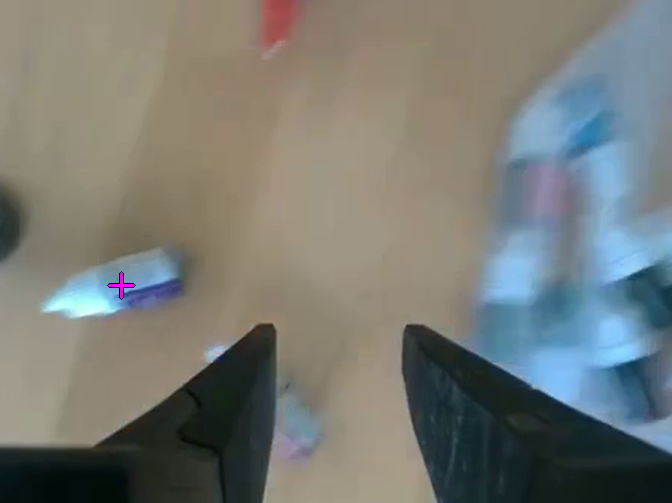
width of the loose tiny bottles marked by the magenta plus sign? 17mm
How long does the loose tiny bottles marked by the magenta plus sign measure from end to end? 50mm
